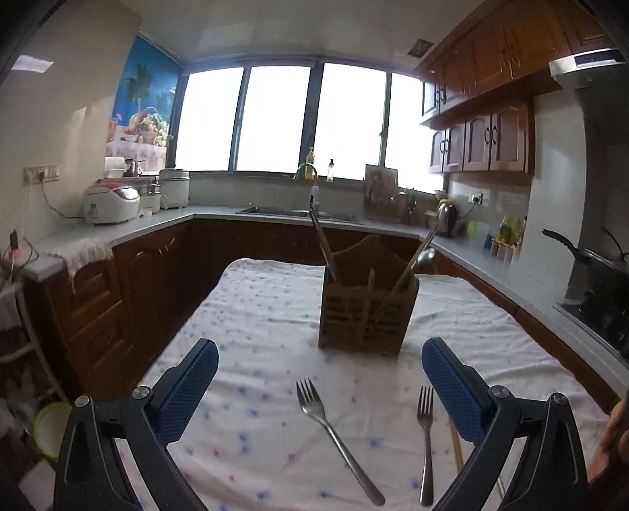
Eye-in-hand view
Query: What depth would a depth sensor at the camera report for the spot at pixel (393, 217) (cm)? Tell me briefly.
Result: The camera sees the spot at pixel (393, 217) at a depth of 179 centimeters.
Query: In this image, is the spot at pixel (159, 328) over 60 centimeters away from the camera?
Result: yes
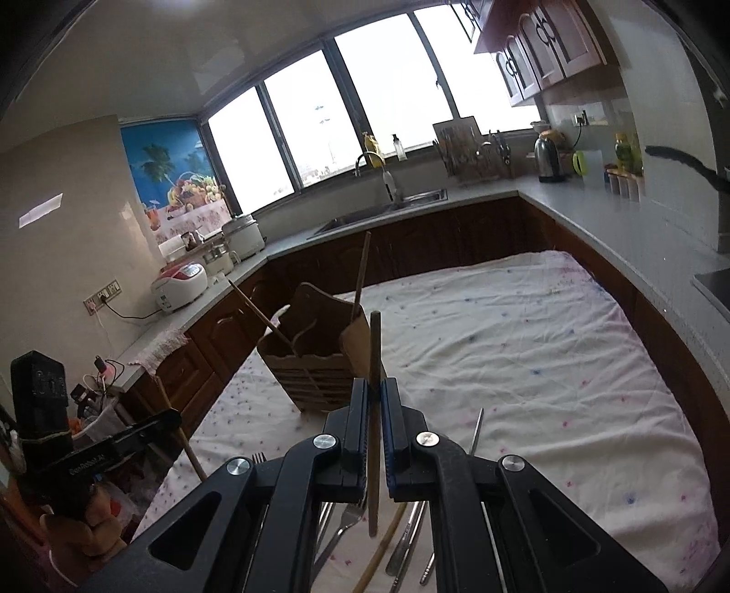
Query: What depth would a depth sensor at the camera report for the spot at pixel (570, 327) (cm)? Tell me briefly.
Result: The camera sees the spot at pixel (570, 327) at a depth of 36 centimeters.
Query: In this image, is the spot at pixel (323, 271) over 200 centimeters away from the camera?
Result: no
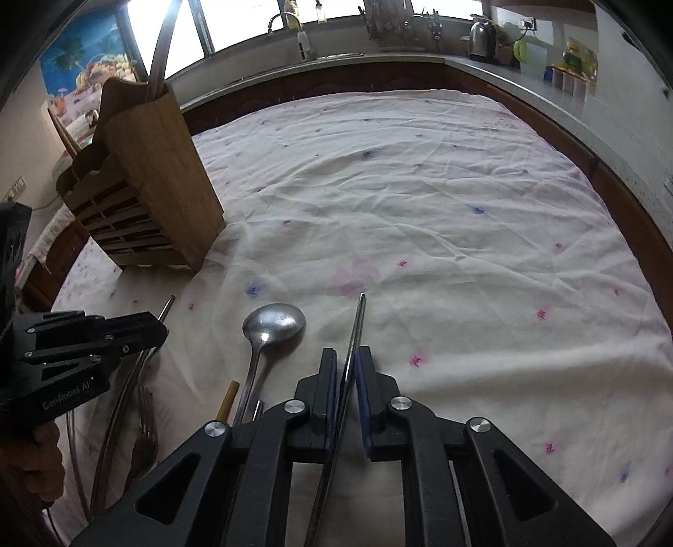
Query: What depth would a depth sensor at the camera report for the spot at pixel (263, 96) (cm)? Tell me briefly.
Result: The camera sees the spot at pixel (263, 96) at a depth of 90 centimeters.
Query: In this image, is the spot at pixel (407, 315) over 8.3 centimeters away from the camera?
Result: yes
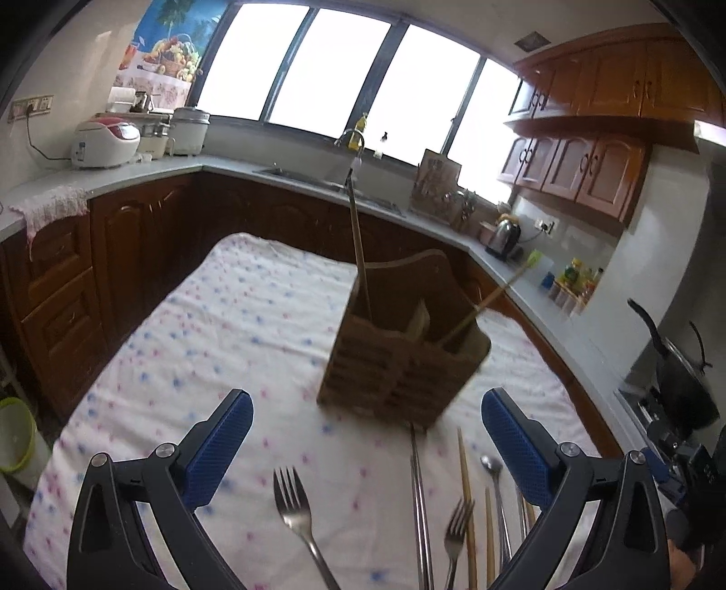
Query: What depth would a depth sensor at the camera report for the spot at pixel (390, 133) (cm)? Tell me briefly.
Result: The camera sees the spot at pixel (390, 133) at a depth of 164 centimeters.
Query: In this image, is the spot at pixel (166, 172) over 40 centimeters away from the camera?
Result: yes
